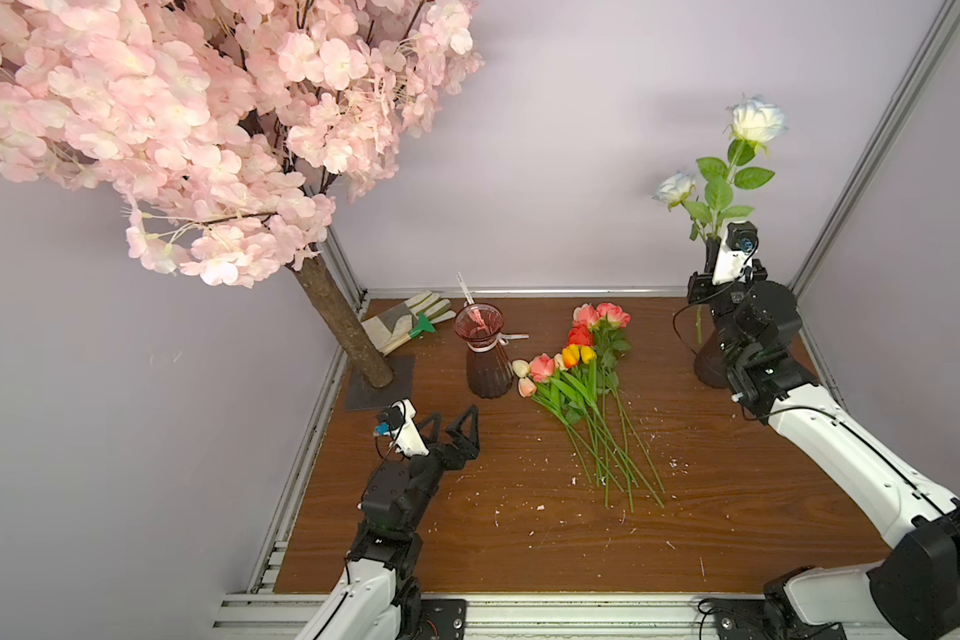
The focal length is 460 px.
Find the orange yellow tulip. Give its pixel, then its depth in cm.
(574, 355), 105.1 cm
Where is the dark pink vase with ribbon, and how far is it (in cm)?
(490, 373), 96.5 cm
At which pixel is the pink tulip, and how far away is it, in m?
(542, 366), 1.030 m
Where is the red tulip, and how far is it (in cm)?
(582, 334), 108.2 cm
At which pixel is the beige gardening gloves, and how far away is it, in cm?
(381, 329), 116.8 cm
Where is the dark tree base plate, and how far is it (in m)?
(361, 396), 1.044 m
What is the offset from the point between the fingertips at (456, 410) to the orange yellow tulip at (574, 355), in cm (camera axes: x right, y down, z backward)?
22.1, -8.3, -24.2
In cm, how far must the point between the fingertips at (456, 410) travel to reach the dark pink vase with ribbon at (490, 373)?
16.8
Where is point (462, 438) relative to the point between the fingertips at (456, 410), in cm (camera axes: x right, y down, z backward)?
2.7, 2.9, 9.1
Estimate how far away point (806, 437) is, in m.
0.52
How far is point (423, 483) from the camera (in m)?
0.70
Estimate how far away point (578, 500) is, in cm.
88.4
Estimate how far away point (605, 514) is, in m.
0.87
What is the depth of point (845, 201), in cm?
101.6
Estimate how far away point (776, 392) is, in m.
0.55
